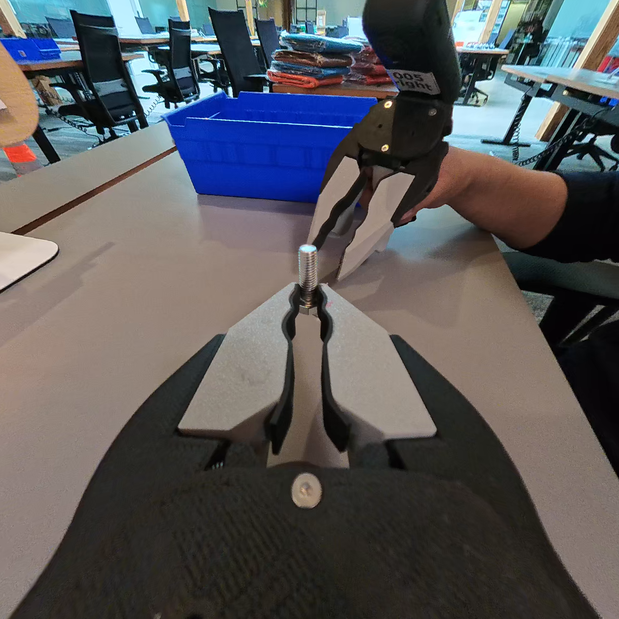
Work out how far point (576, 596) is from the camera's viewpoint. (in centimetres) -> 4.1 centimetres
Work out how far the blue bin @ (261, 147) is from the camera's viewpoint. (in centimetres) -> 34.3 centimetres
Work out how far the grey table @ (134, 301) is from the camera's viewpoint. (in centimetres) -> 24.8 centimetres
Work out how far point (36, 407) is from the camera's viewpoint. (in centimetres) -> 17.8 centimetres
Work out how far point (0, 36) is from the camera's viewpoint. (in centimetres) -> 342.0 centimetres
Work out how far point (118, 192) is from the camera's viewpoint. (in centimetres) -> 41.2 centimetres
